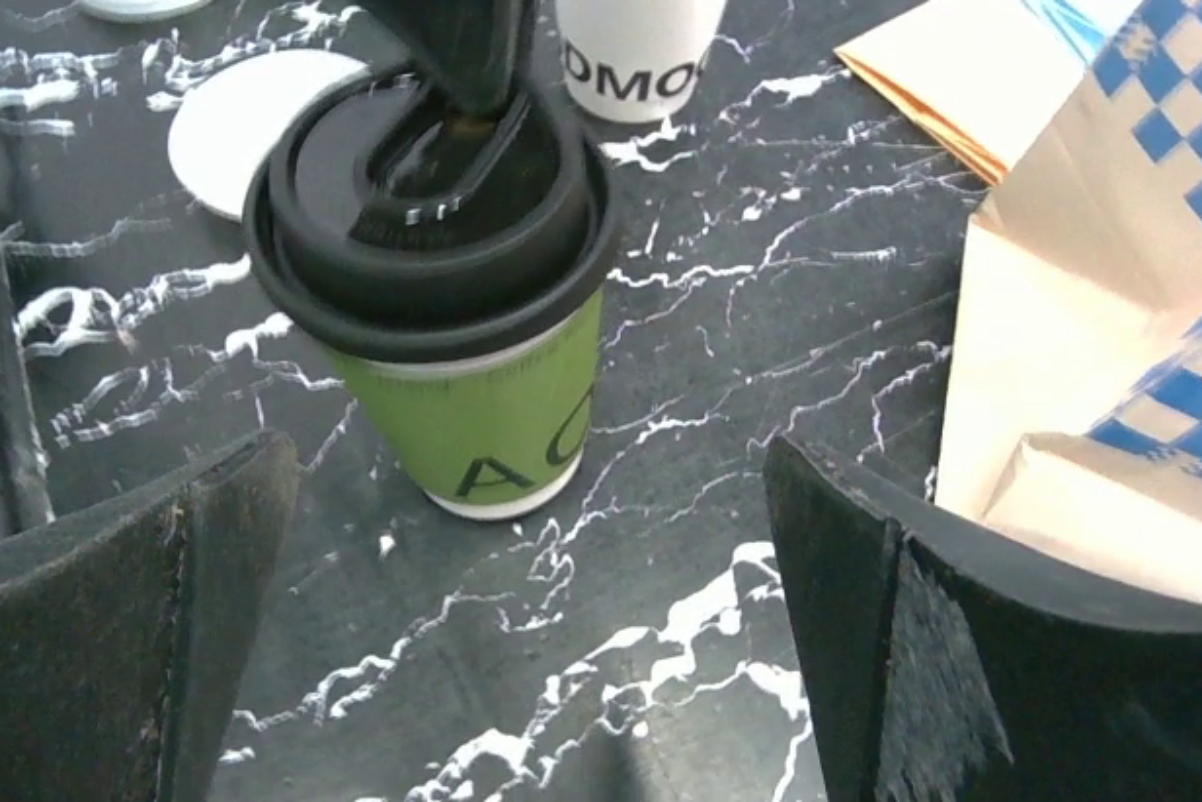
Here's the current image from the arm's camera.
distance camera the lid at (426, 198)
Measure in cm. Just the number. -> 18.7
distance camera the green paper cup at (479, 418)
Measure in cm. Just the number. -> 20.6
I need the width of the lid at (426, 198). Measure in cm. Just the number. -> 6.9
